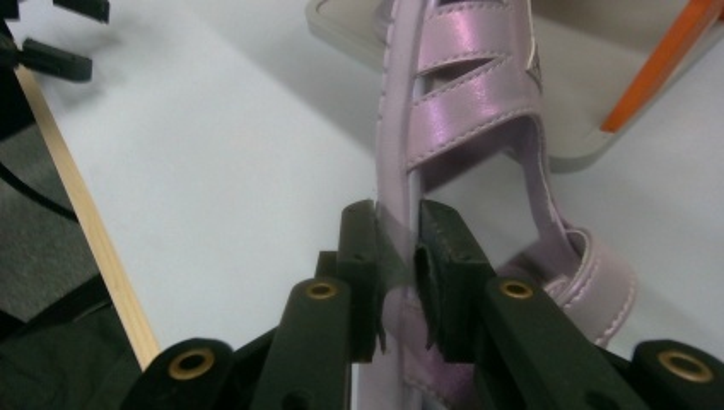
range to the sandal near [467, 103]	4 inches
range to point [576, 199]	7 inches
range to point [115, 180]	10 inches
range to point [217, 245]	8 inches
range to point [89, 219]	10 inches
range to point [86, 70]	11 inches
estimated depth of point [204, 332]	7 inches
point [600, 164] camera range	7 inches
